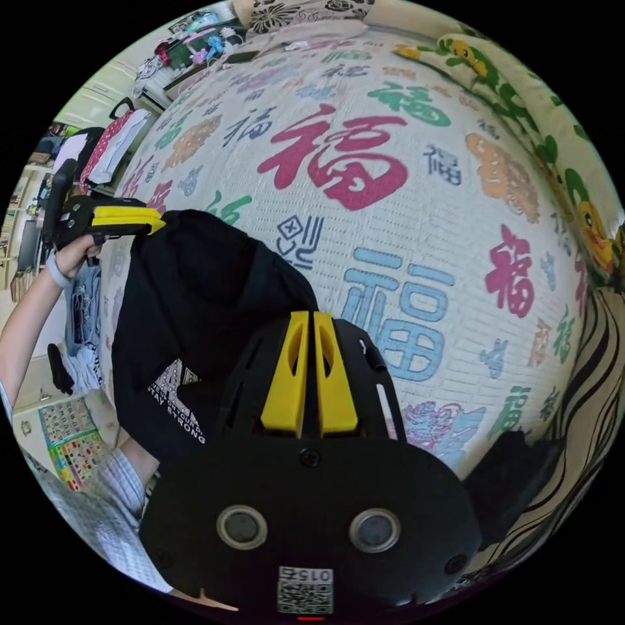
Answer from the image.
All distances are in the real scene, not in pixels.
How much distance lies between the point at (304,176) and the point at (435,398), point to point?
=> 33.8 cm
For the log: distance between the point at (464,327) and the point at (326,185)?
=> 24.8 cm
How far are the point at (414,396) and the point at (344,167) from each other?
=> 30.6 cm
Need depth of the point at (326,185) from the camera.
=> 19.7 cm
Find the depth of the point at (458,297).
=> 18.1 cm
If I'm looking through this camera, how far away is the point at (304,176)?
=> 20.1 cm
